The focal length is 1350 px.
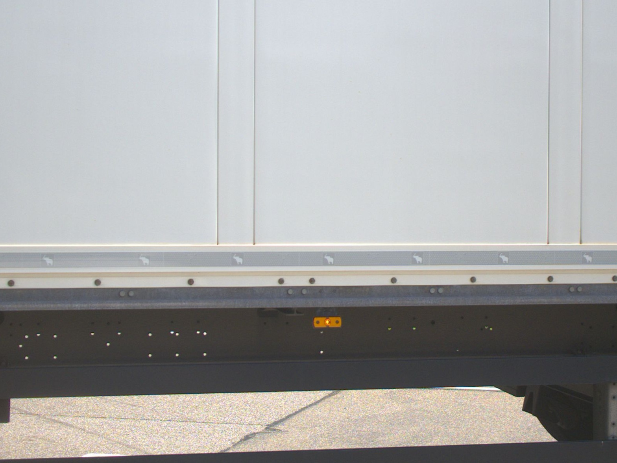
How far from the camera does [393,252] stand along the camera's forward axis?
16.7 feet

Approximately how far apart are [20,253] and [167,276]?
59 centimetres

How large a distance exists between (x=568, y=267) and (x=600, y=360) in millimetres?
658

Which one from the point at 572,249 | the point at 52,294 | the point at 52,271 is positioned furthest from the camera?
the point at 572,249

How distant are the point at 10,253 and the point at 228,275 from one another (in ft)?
2.69

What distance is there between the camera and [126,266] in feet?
15.1

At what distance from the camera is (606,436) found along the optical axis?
6.94 meters

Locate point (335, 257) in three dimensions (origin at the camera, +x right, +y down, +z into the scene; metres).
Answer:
(0.10, 0.10, 5.03)

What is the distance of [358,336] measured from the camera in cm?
482

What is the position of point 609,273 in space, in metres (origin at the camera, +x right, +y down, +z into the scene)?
(1.09, 0.15, 4.89)

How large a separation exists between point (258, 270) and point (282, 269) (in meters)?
0.10

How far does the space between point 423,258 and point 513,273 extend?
392 mm

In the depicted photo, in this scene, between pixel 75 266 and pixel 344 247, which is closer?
pixel 75 266

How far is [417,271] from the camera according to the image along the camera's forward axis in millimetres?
4782

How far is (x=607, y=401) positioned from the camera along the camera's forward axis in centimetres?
652

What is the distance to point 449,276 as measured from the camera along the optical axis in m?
4.77

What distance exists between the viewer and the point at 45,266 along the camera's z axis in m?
4.60

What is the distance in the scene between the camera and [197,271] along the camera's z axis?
462cm

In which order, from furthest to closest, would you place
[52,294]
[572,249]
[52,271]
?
[572,249] > [52,294] > [52,271]

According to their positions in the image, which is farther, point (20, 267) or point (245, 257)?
point (245, 257)

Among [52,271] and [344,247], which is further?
[344,247]

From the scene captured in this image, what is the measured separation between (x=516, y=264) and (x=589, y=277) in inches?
10.5

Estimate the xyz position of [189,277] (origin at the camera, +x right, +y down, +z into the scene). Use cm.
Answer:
(-41, 16, 463)
